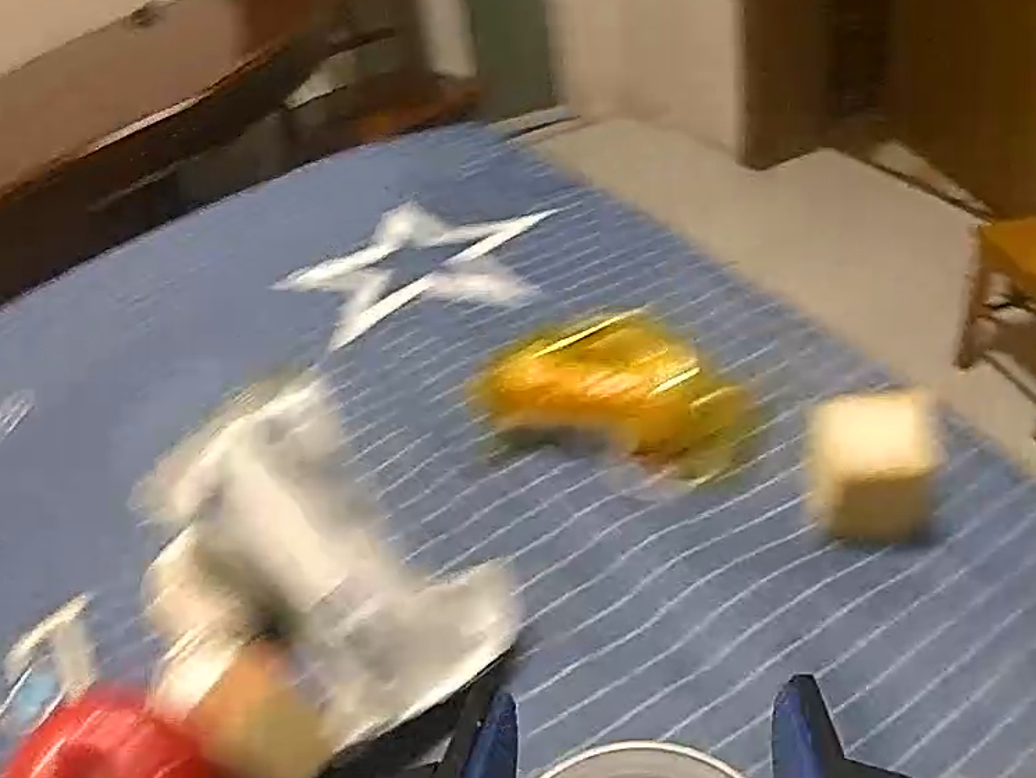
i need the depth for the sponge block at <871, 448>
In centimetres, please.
Depth: 29.0 centimetres.
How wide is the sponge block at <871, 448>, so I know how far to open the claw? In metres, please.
It's about 0.046 metres across.
